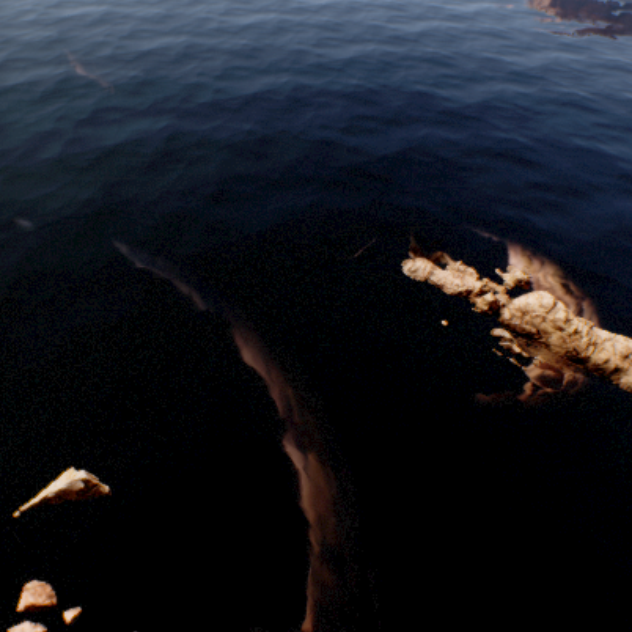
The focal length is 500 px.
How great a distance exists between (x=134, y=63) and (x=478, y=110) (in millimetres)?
44147

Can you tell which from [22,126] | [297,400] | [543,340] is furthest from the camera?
[22,126]

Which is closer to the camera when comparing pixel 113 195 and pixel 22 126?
pixel 113 195

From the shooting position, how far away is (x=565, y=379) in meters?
33.6

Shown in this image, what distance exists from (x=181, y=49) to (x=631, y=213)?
192 ft

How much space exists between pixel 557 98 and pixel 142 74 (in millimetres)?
53356

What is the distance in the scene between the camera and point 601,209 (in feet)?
162

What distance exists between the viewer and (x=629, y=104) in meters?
69.4

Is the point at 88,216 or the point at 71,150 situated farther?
the point at 71,150

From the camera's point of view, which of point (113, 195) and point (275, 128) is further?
point (275, 128)

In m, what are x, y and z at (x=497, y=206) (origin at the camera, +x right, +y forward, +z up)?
(16.04, 47.56, 9.95)

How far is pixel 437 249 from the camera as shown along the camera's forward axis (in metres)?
41.8

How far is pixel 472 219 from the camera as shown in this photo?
150 ft

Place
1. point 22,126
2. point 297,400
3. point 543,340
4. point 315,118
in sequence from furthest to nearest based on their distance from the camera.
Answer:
point 315,118 → point 22,126 → point 543,340 → point 297,400

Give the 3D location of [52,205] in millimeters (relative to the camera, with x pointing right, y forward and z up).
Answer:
(-22108, 39487, 9311)

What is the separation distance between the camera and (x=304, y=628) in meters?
21.4

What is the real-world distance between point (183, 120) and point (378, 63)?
32.9 meters

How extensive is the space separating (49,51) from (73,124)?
23.6 m

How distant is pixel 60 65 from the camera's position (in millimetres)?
60379

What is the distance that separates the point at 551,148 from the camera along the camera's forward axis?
57555mm

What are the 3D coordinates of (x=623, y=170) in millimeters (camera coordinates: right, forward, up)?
(30953, 55439, 14993)

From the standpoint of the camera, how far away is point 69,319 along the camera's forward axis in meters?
31.2

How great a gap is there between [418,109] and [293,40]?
2740 centimetres
